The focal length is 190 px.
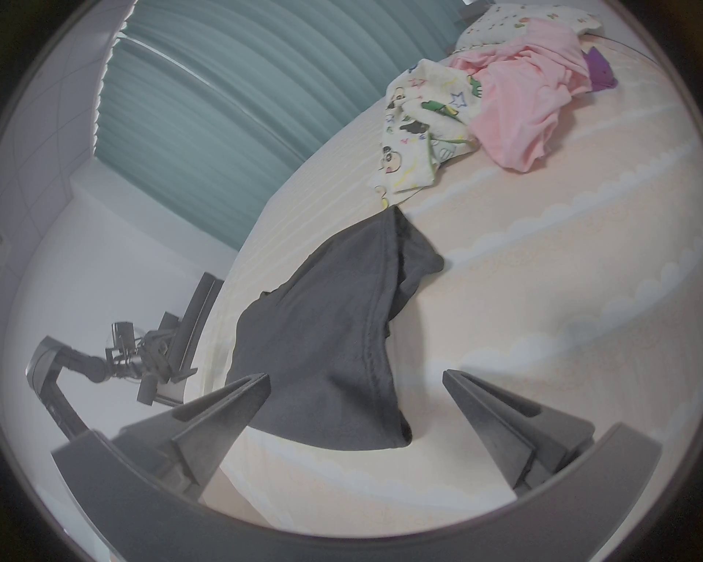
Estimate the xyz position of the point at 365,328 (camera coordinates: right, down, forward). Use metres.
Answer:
(0.011, 0.032, 0.129)

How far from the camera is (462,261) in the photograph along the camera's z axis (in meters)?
0.126

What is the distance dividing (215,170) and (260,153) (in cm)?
52.4

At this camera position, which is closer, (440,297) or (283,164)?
(440,297)

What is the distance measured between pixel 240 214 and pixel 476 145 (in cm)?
225.9

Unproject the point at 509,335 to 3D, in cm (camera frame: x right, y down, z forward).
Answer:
(8.9, 3.0, 8.5)

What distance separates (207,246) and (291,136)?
170.5 centimetres

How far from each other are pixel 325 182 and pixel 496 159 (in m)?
0.425

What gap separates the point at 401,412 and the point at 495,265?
11.3 centimetres

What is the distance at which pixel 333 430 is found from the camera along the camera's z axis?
106 mm

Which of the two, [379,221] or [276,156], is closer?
[379,221]

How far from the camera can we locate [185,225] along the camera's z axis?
1.843m

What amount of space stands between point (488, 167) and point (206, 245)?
2.725m

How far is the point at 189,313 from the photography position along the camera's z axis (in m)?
1.695

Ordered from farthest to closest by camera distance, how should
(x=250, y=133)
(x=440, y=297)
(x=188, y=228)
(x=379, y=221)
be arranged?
(x=188, y=228), (x=250, y=133), (x=379, y=221), (x=440, y=297)

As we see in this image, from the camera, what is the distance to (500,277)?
10.2 centimetres

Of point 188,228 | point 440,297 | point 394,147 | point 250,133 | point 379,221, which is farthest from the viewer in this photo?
point 188,228

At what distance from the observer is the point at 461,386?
6.8cm

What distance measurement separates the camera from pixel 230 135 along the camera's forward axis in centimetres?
115.6

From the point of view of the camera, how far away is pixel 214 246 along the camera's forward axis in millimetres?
2092

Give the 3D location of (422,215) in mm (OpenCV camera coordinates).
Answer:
(70, -65, 173)

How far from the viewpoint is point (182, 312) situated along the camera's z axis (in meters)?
1.683

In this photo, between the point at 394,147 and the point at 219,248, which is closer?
the point at 394,147
